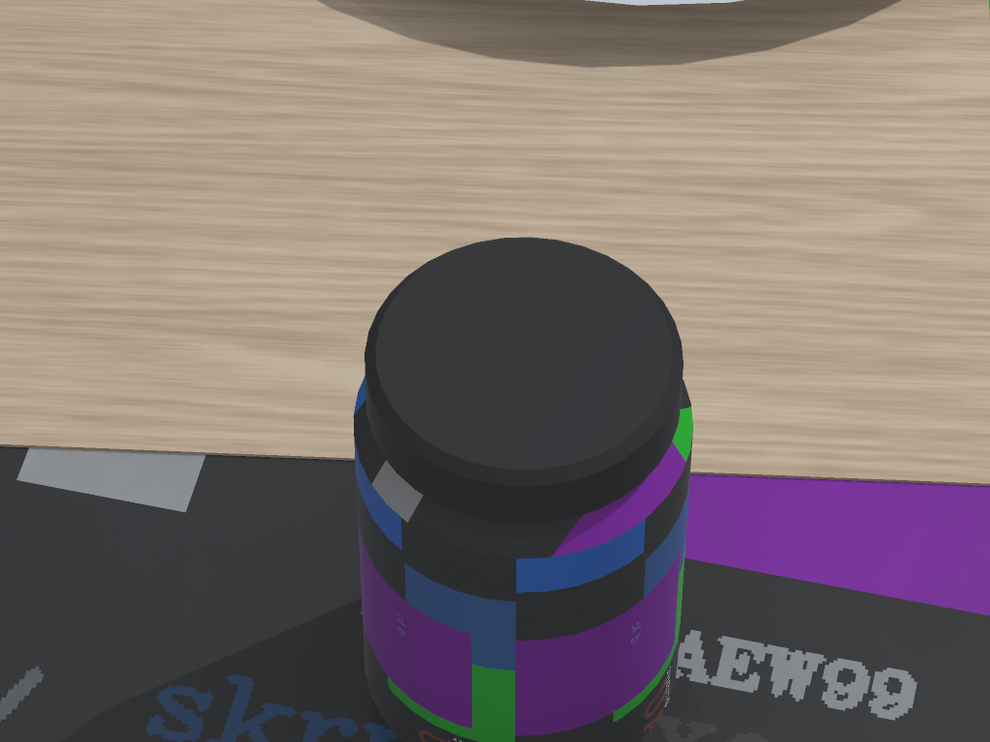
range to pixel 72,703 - 29.7 inches
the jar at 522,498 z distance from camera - 26.3 inches
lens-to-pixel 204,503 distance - 30.9 inches
